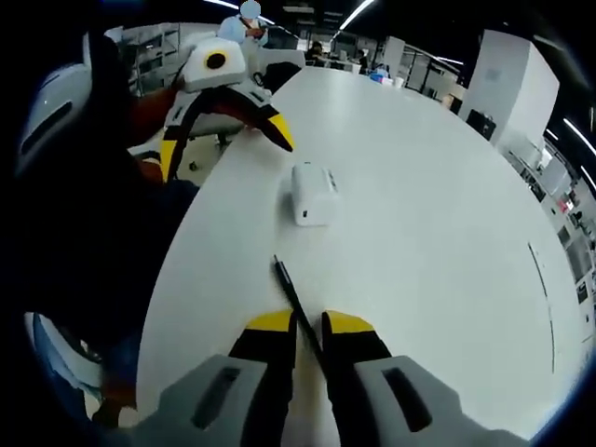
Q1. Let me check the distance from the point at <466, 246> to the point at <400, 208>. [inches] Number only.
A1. 4.2

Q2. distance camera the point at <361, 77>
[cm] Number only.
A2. 111.0

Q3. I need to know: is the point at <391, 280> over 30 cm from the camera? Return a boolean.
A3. False

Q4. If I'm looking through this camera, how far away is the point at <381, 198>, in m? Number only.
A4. 0.223

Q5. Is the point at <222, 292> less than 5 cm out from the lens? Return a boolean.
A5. False

